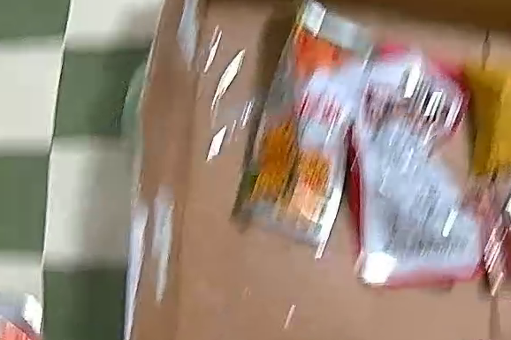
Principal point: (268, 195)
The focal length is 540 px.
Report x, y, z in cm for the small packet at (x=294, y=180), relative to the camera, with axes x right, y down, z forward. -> (1.1, -1.3, 30.7)
